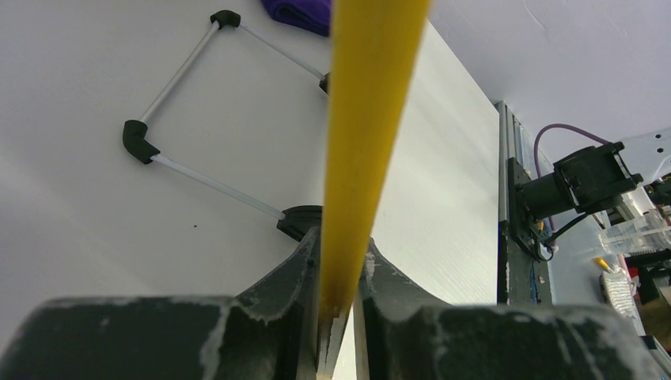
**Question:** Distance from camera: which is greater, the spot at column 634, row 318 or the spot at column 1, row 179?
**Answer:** the spot at column 634, row 318

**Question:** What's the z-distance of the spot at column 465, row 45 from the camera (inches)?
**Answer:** roughly 28.3 inches

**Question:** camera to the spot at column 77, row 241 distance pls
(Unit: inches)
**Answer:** roughly 6.2 inches

